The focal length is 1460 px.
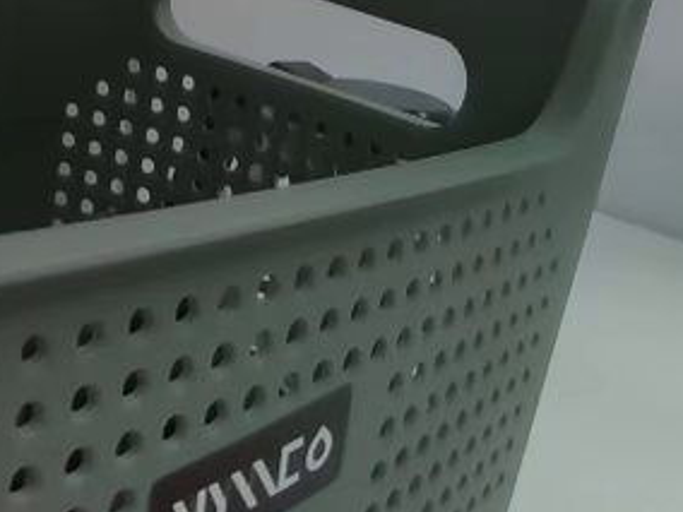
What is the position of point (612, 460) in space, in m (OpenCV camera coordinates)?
(0.104, 0.079, 0.555)

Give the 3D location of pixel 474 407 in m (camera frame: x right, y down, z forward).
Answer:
(0.032, 0.036, 0.347)

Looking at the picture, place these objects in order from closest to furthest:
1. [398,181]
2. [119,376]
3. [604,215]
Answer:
[119,376], [398,181], [604,215]

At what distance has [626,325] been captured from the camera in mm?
710

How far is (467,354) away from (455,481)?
40mm

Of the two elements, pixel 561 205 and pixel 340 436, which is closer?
pixel 340 436

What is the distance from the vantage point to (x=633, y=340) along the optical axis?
2.270 feet

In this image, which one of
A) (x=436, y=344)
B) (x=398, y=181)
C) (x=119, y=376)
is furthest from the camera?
(x=436, y=344)

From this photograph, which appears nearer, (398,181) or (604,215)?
(398,181)

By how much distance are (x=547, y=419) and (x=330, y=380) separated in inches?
12.65

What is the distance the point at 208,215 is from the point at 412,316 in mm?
85

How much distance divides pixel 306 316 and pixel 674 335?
1.594 ft

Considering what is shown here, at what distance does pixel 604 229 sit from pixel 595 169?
0.52 meters

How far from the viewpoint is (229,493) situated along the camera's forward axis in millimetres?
256

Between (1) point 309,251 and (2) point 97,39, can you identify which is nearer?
(1) point 309,251

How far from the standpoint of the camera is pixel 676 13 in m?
0.88

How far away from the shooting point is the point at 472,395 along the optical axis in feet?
1.12

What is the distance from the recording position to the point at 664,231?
90.6 cm

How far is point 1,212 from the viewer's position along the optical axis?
0.51 meters

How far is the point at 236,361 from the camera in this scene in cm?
24.3

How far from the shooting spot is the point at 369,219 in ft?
0.86

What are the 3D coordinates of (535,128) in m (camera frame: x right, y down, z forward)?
(0.042, -0.028, 0.320)

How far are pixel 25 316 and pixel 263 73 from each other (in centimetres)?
27.5
